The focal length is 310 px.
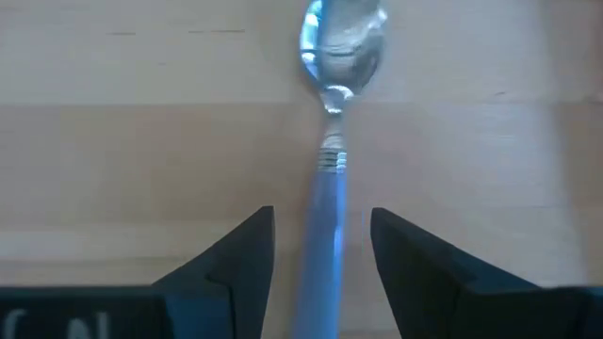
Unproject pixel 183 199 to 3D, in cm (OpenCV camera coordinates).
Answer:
(-4.7, 1.2, 12.3)

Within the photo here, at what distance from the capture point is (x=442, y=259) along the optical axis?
6.5 cm

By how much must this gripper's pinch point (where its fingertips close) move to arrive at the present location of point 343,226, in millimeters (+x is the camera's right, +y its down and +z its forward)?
(7, 5, 15)

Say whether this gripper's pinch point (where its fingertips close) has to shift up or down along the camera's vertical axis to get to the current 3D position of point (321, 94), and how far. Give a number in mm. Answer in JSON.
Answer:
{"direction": "up", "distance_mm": 50}

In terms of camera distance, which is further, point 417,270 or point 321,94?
point 321,94

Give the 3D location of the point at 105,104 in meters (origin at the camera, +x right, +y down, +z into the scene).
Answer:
(-0.079, -0.026, 0.124)

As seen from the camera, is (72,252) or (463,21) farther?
(463,21)

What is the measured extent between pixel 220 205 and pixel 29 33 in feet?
0.347

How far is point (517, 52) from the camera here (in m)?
0.139

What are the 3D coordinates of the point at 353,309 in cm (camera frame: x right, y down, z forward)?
(2.2, 5.7, 12.4)

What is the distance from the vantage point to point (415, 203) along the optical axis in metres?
0.130

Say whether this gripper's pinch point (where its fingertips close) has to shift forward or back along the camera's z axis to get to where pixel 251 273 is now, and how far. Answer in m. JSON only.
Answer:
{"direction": "back", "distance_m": 0.037}

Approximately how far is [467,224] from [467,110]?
1.97 inches

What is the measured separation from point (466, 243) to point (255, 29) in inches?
5.07

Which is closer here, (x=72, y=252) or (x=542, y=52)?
(x=72, y=252)

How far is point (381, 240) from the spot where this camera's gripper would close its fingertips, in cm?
1.9

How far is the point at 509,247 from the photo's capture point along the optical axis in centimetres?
13.1

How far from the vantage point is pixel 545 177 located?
13.5cm

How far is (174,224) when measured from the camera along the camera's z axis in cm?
12.2

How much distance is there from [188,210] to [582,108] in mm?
181

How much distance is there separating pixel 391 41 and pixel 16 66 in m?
0.157

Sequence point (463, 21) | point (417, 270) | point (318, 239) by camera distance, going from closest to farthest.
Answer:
point (417, 270)
point (318, 239)
point (463, 21)

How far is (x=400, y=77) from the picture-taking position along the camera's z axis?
13.4 centimetres

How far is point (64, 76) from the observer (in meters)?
0.124

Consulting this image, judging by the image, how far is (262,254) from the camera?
82 mm

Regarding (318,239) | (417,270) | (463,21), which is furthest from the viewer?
(463,21)

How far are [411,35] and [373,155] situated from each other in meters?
0.058
